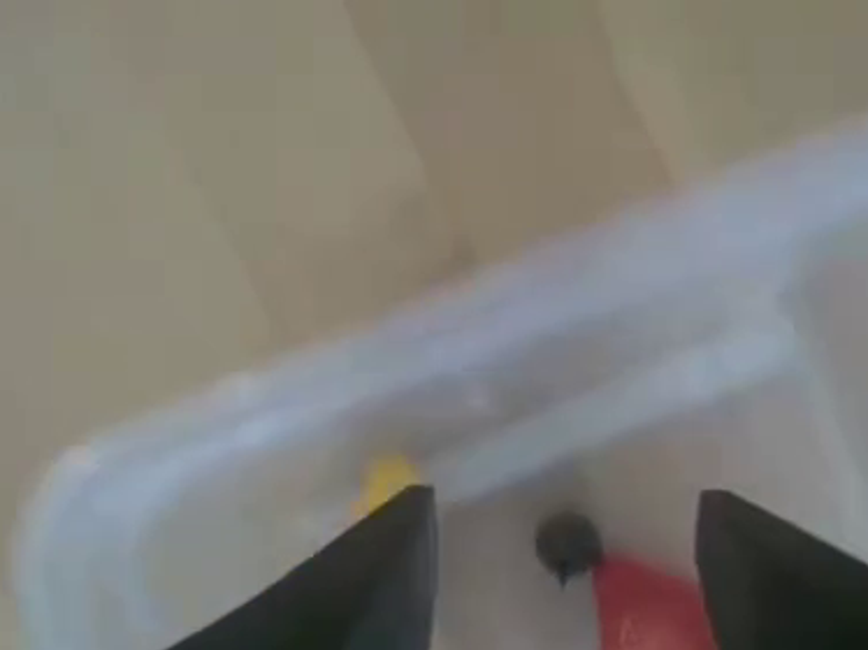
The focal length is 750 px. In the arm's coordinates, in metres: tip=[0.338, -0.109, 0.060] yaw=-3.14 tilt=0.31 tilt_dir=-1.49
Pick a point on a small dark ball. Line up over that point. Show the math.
Small dark ball: pixel (567, 546)
Spot straight below the gripper: (549, 478)
Offset right in the picture ≈ 0.004 m
Offset up in the picture ≈ -0.016 m
Picture right, in the arm's axes = (cos(yaw), sin(yaw)) = (cos(-3.14), sin(-3.14)) = (-1.000, -0.002)
Picture up, in the arm's axes = (-sin(yaw), cos(yaw)) = (0.002, -1.000)
Move = offset right × picture right + offset up × picture up = 0.004 × (-1.000, -0.002) + (-0.016) × (0.002, -1.000) = (-0.004, 0.016) m
Goal = tip + move = (0.338, -0.109) + (-0.004, 0.016) = (0.334, -0.093) m
Length of the move = √((-0.004)² + 0.016²) = 0.016 m
Lined up before moving (within 0.02 m)? 0.016 < 0.02, so yes
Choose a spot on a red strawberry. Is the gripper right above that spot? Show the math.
Red strawberry: pixel (651, 639)
Spot straight below the gripper: (549, 478)
Offset right in the picture ≈ 0.022 m
Offset up in the picture ≈ -0.035 m
Picture right, in the arm's axes = (cos(yaw), sin(yaw)) = (cos(-3.14), sin(-3.14)) = (-1.000, -0.002)
Picture up, in the arm's axes = (-sin(yaw), cos(yaw)) = (0.002, -1.000)
Move = offset right × picture right + offset up × picture up = 0.022 × (-1.000, -0.002) + (-0.035) × (0.002, -1.000) = (-0.022, 0.035) m
Goal = tip + move = (0.338, -0.109) + (-0.022, 0.035) = (0.316, -0.074) m
Length of the move = √((-0.022)² + 0.035²) = 0.041 m
Lined up (within 0.02 m)? 0.041 ≥ 0.02, so no
